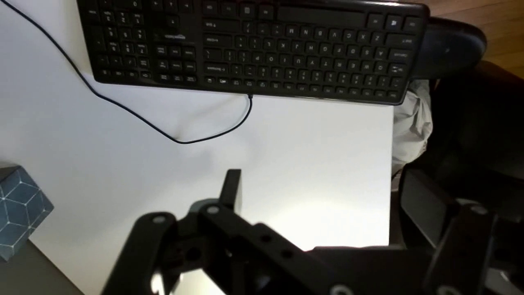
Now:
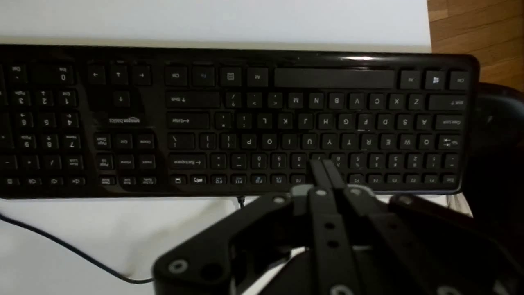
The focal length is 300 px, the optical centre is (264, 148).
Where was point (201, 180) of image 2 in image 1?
[225, 81]
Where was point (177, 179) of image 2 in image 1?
[209, 79]
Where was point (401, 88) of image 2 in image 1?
[367, 27]
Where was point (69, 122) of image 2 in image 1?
[140, 35]
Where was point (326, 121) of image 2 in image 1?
[311, 47]
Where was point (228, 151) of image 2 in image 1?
[243, 63]
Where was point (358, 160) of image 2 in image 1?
[330, 77]
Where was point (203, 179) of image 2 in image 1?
[226, 81]
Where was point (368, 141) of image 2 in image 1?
[339, 64]
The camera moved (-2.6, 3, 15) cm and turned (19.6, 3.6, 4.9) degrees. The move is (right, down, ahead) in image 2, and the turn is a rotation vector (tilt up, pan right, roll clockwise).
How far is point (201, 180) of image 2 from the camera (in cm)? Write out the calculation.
In image 1: (225, 81)
Lens distortion: small
With the camera's turn undone = (225, 81) rotated by (-19.6, -3.6, -4.9) degrees = (205, 189)
Parallax in y = 189 − 180 = 9 px, too small to triangulate
Depth ≈ 28.3 cm
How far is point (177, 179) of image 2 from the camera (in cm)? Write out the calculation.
In image 1: (209, 79)
Lens distortion: small
With the camera's turn undone = (209, 79) rotated by (-19.6, -3.6, -4.9) degrees = (189, 188)
Parallax in x = 189 − 177 = 12 px
Pixels from centre = 189 − 264 = -75 px
Depth = (focal length × move right − pixels from centre × move ahead) / parallax = (300 × (-2.6) − (-75) × 15) / 12 = (-780 − (-1125)) / 12 = 345 / 12 = 28.8 cm
